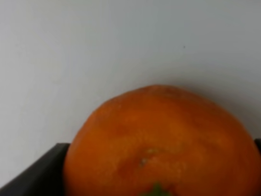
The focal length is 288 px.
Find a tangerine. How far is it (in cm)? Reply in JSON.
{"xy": [163, 143], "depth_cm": 8.6}
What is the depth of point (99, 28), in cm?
14.7
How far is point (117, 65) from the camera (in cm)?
14.6
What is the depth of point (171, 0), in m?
0.15
